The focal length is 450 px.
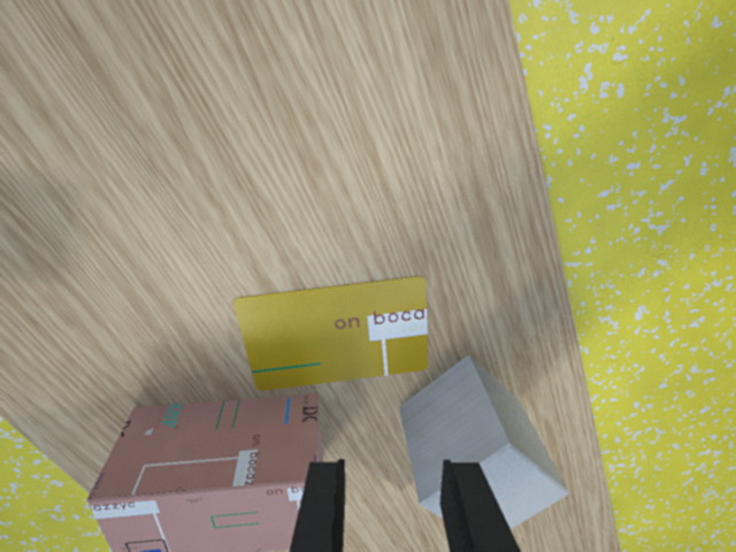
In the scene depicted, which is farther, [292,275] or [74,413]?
[74,413]

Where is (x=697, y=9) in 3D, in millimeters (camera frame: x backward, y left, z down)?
(-161, -119, -96)

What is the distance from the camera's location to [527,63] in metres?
0.164

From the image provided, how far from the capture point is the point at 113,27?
14.6 centimetres

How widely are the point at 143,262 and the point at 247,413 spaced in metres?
0.085

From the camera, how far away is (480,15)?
154 millimetres

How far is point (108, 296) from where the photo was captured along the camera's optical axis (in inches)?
7.52

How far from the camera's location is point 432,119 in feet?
0.553

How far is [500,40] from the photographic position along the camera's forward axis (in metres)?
0.158

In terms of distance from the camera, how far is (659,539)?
1.055 feet

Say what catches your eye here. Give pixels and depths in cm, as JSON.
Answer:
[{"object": "block", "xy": [482, 434], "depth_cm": 18.5}, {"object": "card", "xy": [335, 332], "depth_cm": 20.9}, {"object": "box", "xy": [208, 475], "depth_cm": 18.4}]

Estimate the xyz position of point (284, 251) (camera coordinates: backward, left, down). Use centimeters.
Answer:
(-18.9, 3.5, -1.0)

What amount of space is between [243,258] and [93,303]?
0.223ft

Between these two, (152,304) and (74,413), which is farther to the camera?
(74,413)

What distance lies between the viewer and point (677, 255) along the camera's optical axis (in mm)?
209

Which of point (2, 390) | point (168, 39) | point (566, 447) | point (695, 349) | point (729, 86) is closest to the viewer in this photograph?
point (168, 39)

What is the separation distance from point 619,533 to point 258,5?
0.380 metres

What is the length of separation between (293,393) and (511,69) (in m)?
0.173
